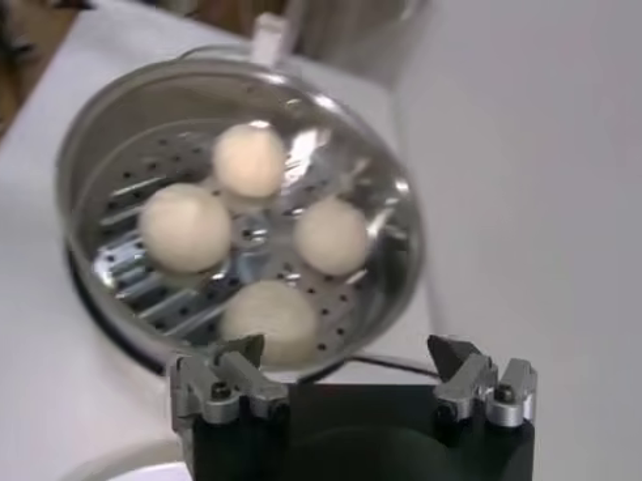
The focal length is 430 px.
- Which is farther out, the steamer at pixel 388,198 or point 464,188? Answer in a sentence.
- Seen from the camera, of the steamer at pixel 388,198 and point 464,188 the further one is point 464,188.
